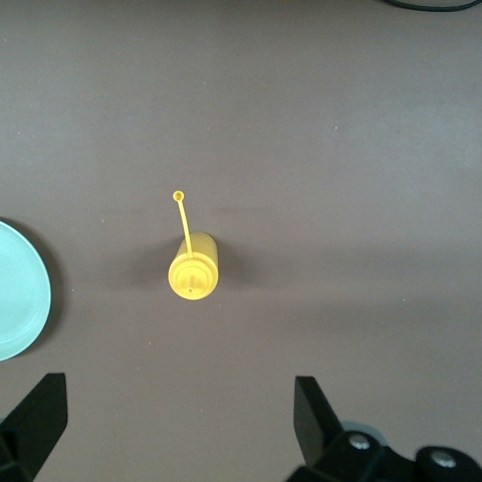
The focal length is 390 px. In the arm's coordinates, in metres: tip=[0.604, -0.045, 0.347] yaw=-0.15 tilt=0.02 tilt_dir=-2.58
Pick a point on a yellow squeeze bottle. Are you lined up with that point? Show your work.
Yellow squeeze bottle: pixel (194, 265)
Spot straight below the gripper: (199, 280)
Gap right in the picture ≈ -0.004 m
Gap up in the picture ≈ 0.014 m
Picture right, in the arm's axes = (cos(yaw), sin(yaw)) = (cos(-0.15), sin(-0.15)) = (0.989, -0.149)
Picture up, in the arm's axes = (-sin(yaw), cos(yaw)) = (0.149, 0.989)
Move = gap right · picture right + gap up · picture up = -0.004 · (0.989, -0.149) + 0.014 · (0.149, 0.989) = (-0.002, 0.014) m
Target = tip + move = (0.604, -0.045) + (-0.002, 0.014) = (0.602, -0.031) m
Length of the move = √((-0.002)² + 0.014²) = 0.014 m
Lined up (within 0.02 m)? 0.014 < 0.02, so yes
